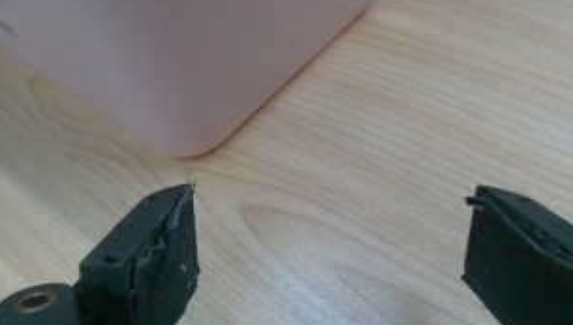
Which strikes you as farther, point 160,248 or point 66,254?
point 66,254

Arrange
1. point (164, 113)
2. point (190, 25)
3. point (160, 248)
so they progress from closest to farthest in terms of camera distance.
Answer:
point (160, 248), point (190, 25), point (164, 113)

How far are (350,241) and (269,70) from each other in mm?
75

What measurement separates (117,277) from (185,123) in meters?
0.09

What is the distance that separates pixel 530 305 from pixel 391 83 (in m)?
0.13

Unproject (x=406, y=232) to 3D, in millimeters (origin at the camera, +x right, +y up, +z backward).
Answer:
(42, -24, -140)

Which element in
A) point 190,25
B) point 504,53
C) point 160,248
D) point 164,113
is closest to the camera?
point 160,248

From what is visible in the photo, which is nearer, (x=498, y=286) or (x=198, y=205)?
(x=498, y=286)

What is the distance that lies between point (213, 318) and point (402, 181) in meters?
0.08

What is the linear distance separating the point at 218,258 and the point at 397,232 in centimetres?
6.2

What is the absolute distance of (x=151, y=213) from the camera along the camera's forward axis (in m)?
0.08

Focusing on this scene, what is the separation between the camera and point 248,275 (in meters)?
0.13

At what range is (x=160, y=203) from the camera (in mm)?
84

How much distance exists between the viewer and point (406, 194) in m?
0.15

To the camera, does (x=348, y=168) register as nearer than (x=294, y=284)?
No

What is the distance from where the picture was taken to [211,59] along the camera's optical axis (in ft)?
0.44

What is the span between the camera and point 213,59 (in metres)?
0.14

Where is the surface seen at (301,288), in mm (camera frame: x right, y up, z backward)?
(5, -41, -130)

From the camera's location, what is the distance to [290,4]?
0.509 ft

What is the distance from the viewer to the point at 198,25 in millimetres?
124

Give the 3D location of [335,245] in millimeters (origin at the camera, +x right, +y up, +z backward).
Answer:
(17, -28, -138)

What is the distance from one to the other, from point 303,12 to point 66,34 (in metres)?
0.09

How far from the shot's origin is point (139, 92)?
13.6 centimetres
